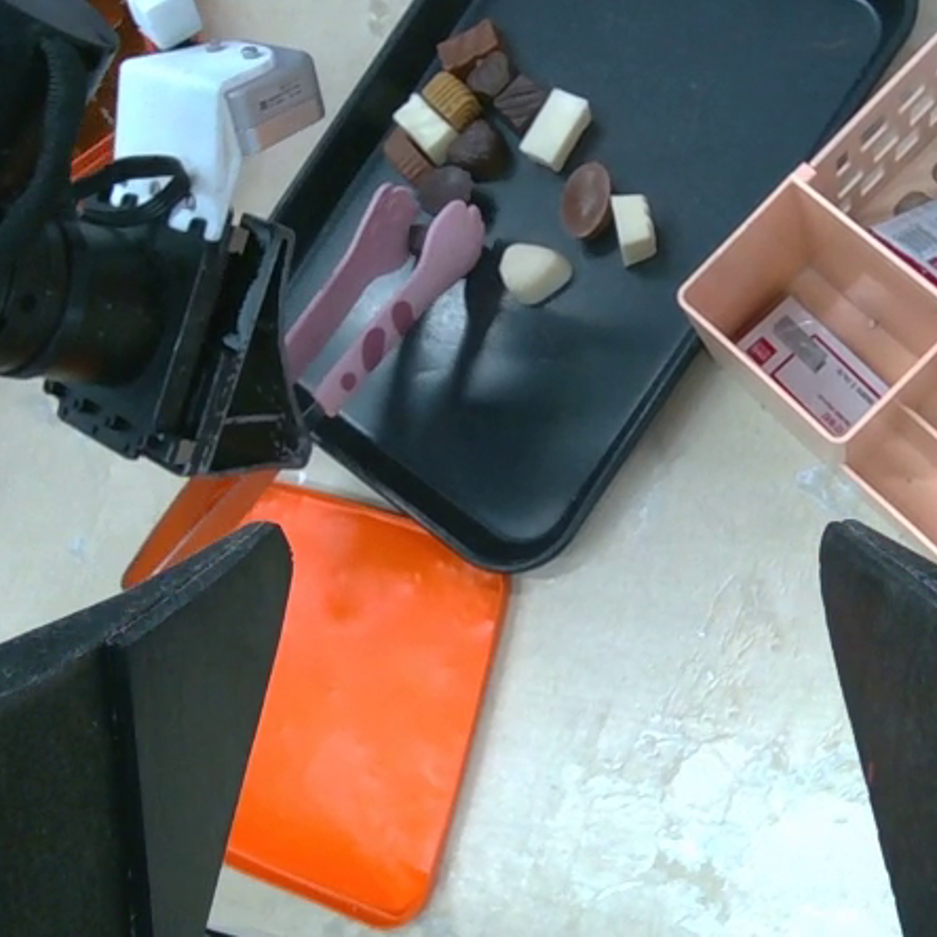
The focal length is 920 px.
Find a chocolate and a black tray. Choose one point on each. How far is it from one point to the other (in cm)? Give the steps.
Chocolate: at (585, 214), depth ≈ 44.2 cm
Black tray: at (720, 30), depth ≈ 45.8 cm
Gap across the image ≈ 11.8 cm
Depth gap = 45.8 − 44.2 = 1.6 cm
Straight-line distance = √(gap across the image² + depth gap²) = √(11.8² + 1.6²) = 11.9 cm
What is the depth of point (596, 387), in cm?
44.3
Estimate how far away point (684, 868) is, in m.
0.39
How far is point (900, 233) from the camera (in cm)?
36.5
